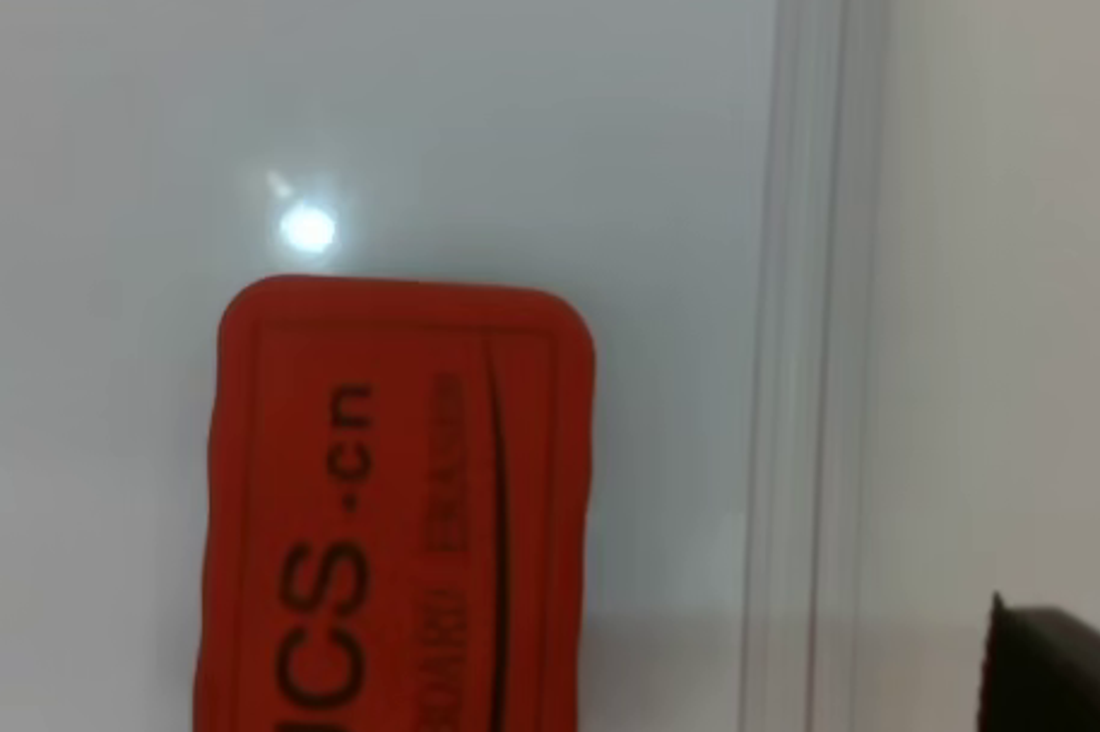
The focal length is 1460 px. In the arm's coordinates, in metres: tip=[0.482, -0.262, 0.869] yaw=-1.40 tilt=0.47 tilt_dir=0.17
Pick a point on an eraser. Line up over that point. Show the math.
Eraser: pixel (398, 564)
Going straight down, the gripper lands at: (414, 569)
Error right in the picture ≈ -0.002 m
Error up in the picture ≈ 0.000 m
Picture right, in the arm's axes = (cos(yaw), sin(yaw)) = (cos(-1.40), sin(-1.40)) = (0.170, -0.985)
Picture up, in the arm's axes = (-sin(yaw), cos(yaw)) = (0.985, 0.170)
Move = error right × picture right + error up × picture up = -0.002 × (0.170, -0.985) + 0.000 × (0.985, 0.170) = (0.000, 0.002) m
Target = tip + move = (0.482, -0.262) + (0.000, 0.002) = (0.482, -0.260) m
Distance to move = √(0.000² + 0.002²) = 0.002 m
Lined up before moving (within 0.02 m)? 0.002 < 0.02, so yes
